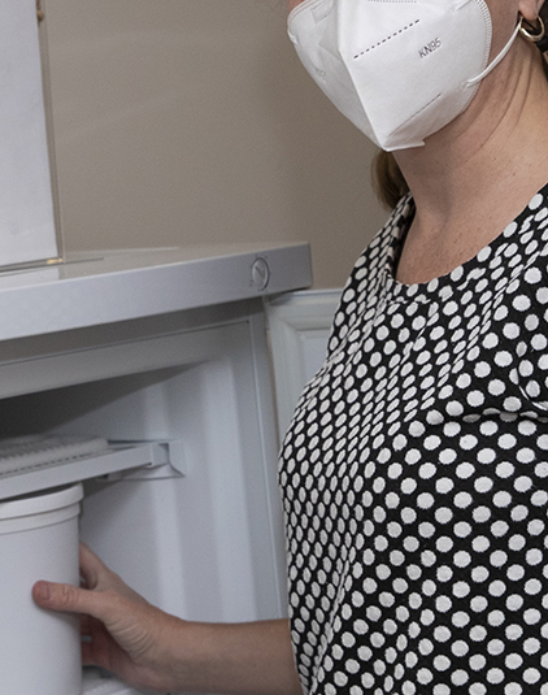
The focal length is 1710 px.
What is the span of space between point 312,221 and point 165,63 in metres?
0.34

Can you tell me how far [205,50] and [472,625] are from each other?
1.22m

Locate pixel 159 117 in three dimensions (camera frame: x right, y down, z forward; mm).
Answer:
(-144, -288, 2131)

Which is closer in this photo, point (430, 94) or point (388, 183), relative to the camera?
point (430, 94)

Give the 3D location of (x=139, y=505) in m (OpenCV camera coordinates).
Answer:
(-0.13, 0.15, 1.64)

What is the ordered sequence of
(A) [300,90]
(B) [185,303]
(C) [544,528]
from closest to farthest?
(C) [544,528] → (B) [185,303] → (A) [300,90]

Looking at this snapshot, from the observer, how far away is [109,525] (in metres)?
1.66

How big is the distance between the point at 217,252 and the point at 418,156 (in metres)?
0.27

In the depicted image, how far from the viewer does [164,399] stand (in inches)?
63.4

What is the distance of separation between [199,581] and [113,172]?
0.64 m

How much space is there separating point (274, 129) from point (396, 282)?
1007 mm

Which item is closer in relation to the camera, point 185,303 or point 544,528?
point 544,528

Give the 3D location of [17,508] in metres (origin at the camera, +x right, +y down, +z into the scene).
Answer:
(-0.22, 0.14, 1.44)

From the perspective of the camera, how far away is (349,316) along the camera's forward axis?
4.58ft

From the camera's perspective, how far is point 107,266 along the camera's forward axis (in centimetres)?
142

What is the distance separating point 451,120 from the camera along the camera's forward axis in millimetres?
1260

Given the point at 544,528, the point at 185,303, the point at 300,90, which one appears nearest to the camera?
the point at 544,528

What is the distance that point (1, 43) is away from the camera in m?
1.41

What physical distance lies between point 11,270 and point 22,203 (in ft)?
0.20

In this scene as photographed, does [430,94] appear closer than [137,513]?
Yes

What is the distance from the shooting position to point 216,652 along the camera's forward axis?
59.6 inches

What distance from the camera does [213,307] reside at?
60.3 inches

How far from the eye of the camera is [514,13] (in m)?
1.28
